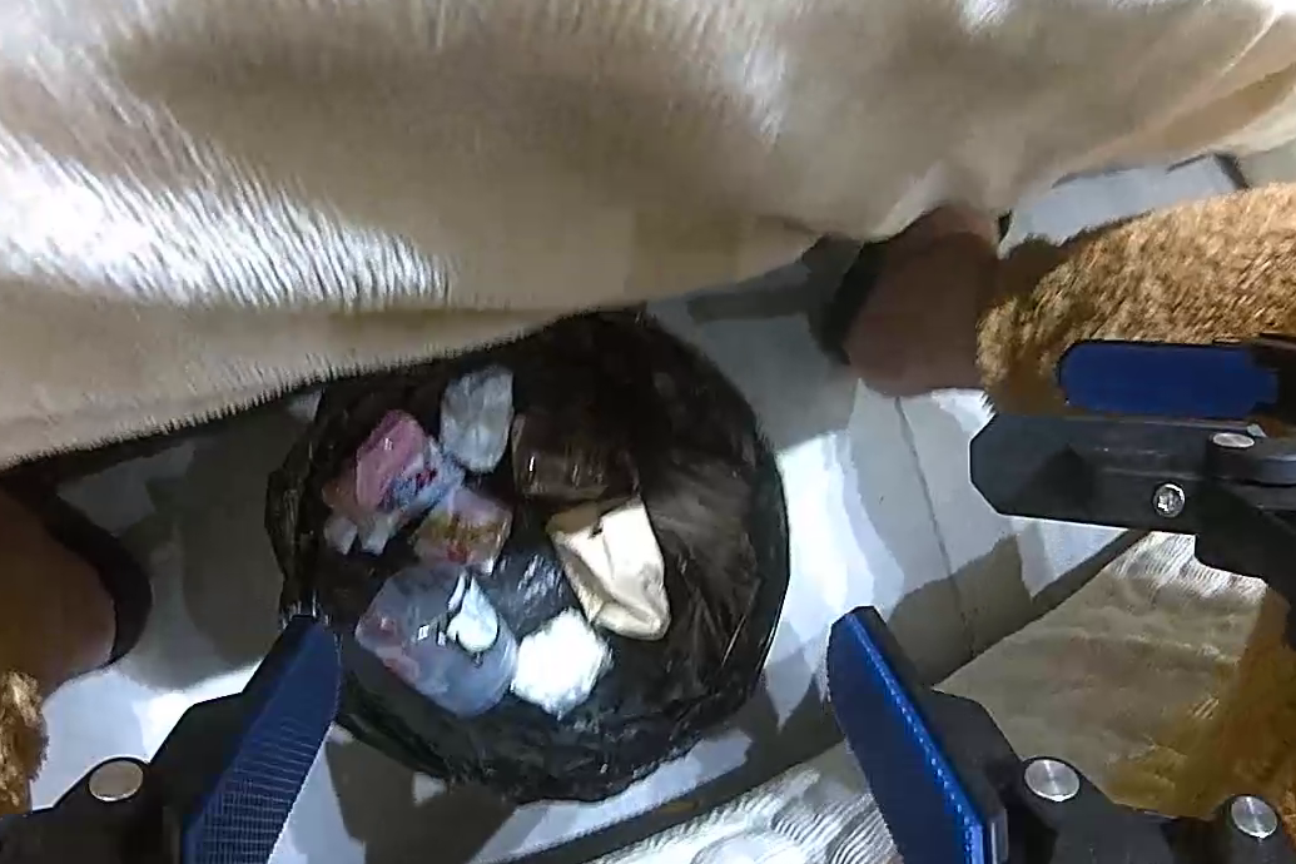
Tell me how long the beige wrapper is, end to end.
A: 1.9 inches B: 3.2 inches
B
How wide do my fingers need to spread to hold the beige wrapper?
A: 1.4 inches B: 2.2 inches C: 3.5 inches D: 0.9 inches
B
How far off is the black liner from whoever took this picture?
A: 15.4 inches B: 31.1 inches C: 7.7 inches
A
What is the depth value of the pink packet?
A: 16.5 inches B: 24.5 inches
A
